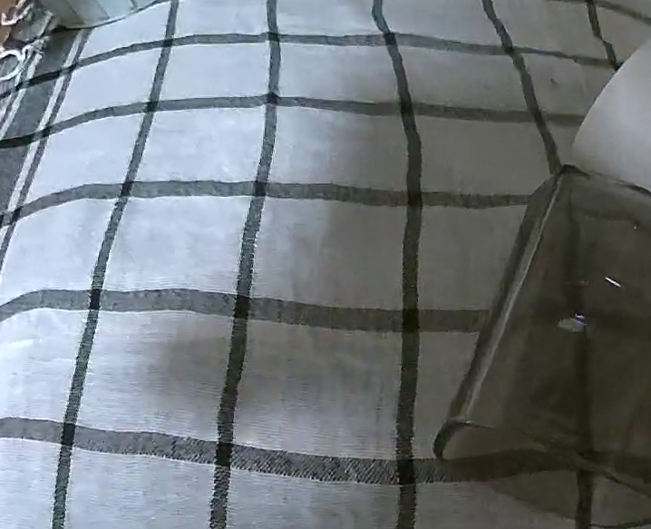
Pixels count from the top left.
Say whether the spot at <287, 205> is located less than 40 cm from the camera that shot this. yes
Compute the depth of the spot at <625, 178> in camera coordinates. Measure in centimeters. 18.3 cm from the camera.
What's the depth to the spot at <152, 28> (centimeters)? Close to 29.6 cm.
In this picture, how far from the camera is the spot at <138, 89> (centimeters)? It's about 26.7 cm away.
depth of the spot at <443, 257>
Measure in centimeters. That's 20.1 cm.
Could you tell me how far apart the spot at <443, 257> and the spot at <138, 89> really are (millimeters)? It comes to 177 mm.
